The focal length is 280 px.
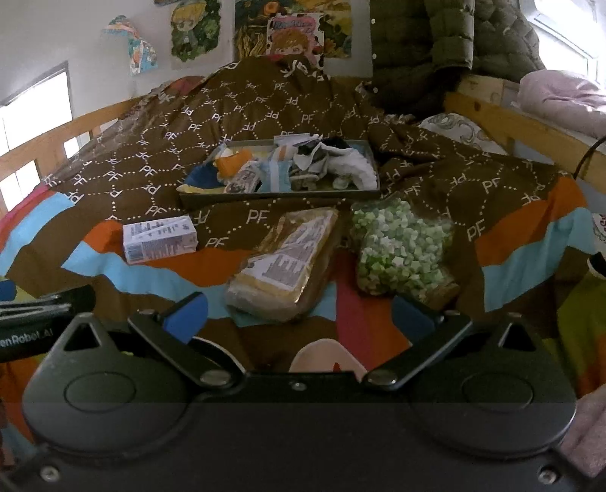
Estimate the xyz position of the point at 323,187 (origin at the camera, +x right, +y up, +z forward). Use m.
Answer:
(0.036, 0.119, 0.611)

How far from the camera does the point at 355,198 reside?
1.811 feet

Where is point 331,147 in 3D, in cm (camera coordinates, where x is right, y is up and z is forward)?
(5.7, 21.6, 62.4)

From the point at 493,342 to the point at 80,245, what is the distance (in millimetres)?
593

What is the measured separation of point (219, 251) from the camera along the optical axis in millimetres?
477

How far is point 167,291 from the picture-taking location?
1.282 feet

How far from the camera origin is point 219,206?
0.563 m

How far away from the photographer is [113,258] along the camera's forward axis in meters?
0.424

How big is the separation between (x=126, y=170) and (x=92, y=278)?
13.73 inches

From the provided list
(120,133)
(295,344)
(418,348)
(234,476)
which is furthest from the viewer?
(120,133)

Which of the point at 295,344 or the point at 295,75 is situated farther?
the point at 295,75

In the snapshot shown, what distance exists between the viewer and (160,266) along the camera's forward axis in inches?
17.28

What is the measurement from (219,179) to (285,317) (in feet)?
1.465

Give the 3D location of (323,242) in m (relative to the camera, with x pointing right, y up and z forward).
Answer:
(0.022, -0.001, 0.382)

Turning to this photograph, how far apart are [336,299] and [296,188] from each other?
0.306 m

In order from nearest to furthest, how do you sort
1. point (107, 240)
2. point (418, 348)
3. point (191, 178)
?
point (418, 348) < point (107, 240) < point (191, 178)

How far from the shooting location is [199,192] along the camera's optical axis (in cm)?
58.8

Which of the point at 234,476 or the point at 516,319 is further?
the point at 516,319

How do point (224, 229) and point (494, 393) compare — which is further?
point (224, 229)

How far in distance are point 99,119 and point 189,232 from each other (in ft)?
3.738

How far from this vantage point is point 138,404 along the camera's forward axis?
4.4 cm

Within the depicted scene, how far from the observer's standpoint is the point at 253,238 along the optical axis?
0.498 metres

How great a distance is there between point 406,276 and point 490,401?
32.1 cm
